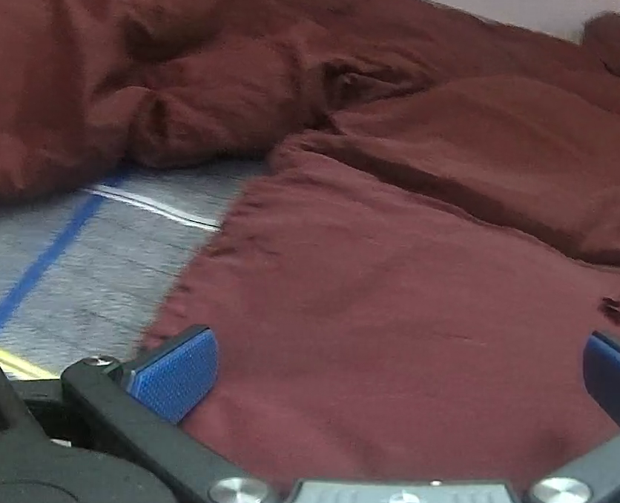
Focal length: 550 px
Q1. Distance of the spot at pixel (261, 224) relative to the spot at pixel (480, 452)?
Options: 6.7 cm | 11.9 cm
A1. 11.9 cm

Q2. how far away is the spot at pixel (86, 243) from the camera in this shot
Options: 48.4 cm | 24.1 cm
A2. 24.1 cm

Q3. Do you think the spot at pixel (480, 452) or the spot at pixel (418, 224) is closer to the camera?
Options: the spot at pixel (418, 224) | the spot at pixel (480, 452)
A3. the spot at pixel (480, 452)

